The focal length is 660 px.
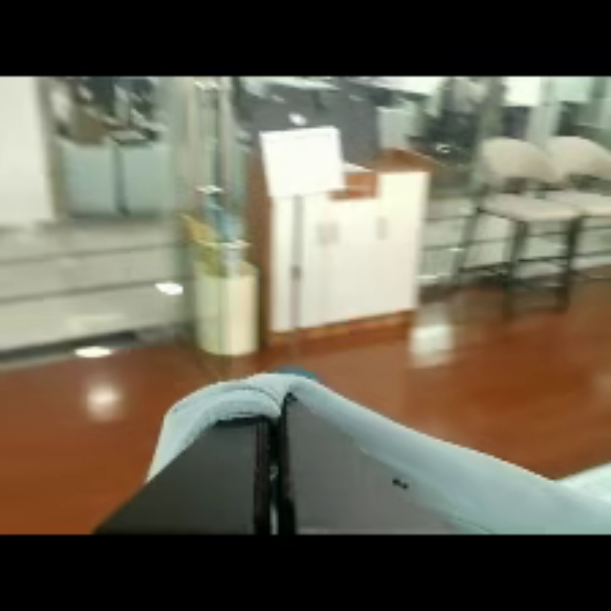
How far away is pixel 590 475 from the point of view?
1095 millimetres
